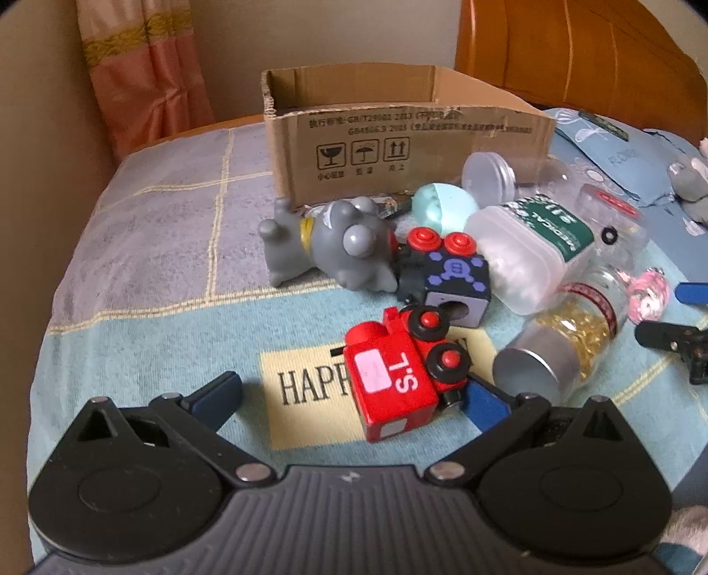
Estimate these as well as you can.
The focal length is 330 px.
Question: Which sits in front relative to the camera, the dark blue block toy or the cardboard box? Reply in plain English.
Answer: The dark blue block toy, by the look of it.

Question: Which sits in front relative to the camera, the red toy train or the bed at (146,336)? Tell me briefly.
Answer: The red toy train, by the look of it.

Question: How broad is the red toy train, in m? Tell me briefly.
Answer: Looks like 0.046 m.

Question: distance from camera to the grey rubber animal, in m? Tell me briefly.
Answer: Depth: 0.163 m.

